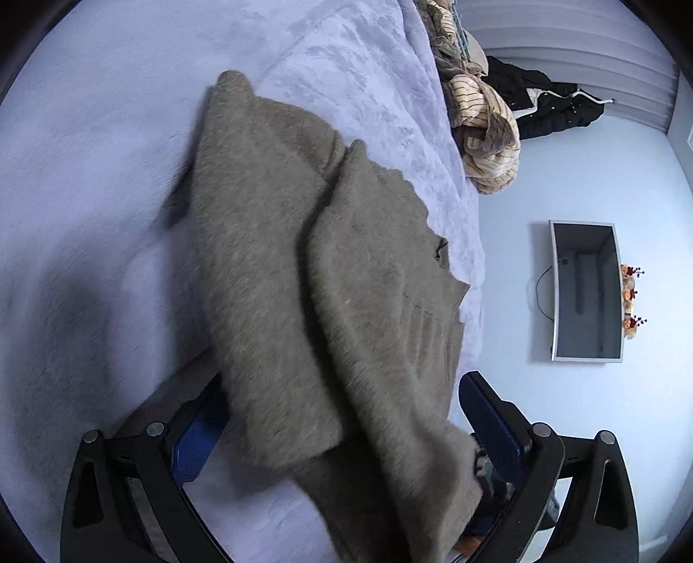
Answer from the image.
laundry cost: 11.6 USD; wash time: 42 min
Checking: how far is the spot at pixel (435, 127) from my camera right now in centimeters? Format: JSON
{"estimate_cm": 33.3}
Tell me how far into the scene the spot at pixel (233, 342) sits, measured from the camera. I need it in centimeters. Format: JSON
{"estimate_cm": 7.7}
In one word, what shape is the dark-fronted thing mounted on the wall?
Rectangular
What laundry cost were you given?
11.6 USD
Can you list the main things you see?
Brown garment, bedding, piled clothes, wall-mounted screen, gripper fingers
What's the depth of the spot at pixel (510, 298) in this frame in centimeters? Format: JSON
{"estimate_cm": 120.6}
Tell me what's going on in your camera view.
A grey-brown garment lies on pale lavender bedding between your gripper's two fingers, with more clothes piled behind it and a framed screen on a light blue wall.
